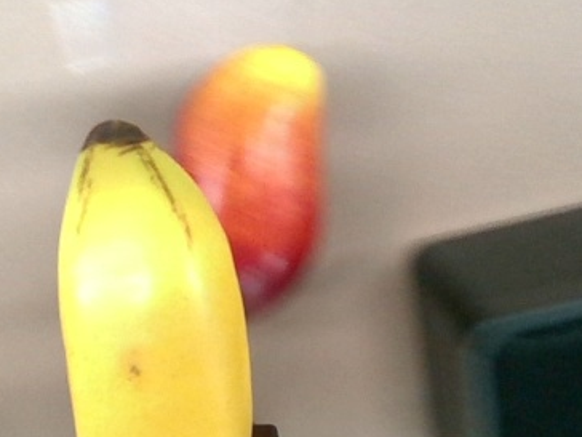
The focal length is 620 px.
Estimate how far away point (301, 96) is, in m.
0.24
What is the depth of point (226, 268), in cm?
11.8
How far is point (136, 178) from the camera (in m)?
0.11
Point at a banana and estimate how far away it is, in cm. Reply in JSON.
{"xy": [152, 320], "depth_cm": 10.6}
